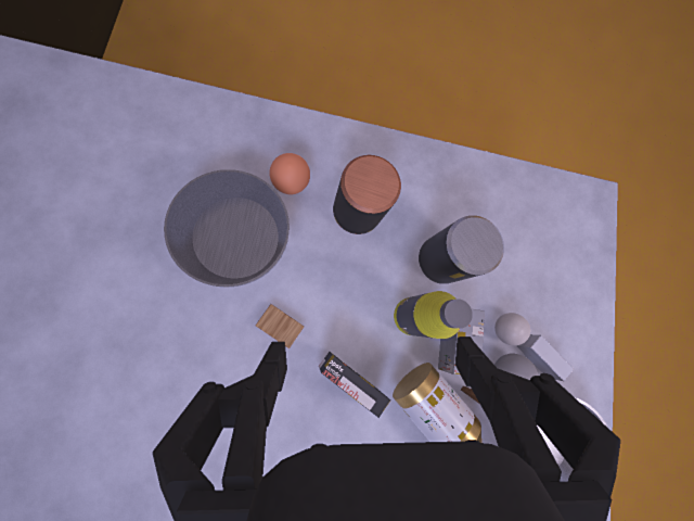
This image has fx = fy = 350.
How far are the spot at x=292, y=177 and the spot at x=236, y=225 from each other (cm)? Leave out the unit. 10
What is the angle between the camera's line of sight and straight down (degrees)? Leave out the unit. 13
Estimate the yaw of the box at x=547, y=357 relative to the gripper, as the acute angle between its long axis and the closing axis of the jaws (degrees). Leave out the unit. 47
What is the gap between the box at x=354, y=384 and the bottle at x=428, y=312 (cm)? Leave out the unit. 8
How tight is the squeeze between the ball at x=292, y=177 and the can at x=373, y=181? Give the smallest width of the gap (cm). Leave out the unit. 4
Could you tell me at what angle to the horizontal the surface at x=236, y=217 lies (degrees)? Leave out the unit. 0
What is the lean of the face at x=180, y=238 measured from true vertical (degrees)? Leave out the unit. 17
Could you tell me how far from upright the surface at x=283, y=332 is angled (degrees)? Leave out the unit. 90
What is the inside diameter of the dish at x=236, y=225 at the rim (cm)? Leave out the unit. 14
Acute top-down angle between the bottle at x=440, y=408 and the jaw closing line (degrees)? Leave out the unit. 50
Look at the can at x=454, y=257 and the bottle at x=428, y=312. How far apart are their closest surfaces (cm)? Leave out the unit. 3
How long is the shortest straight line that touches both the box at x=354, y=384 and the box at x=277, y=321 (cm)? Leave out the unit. 5
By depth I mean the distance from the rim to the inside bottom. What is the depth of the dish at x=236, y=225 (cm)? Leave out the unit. 5
